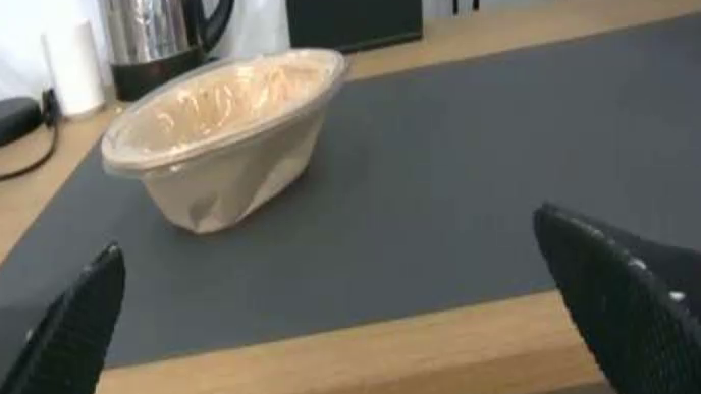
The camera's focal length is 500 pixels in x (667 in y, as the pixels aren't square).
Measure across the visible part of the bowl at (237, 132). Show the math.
True size ≈ 12.6 cm
Opposite edges: (196, 70), (277, 192)
Apparent size = √((277 − 196)² + (192 − 70)²) = 146 px
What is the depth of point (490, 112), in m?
0.461
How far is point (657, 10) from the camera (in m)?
0.657
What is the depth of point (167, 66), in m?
0.724
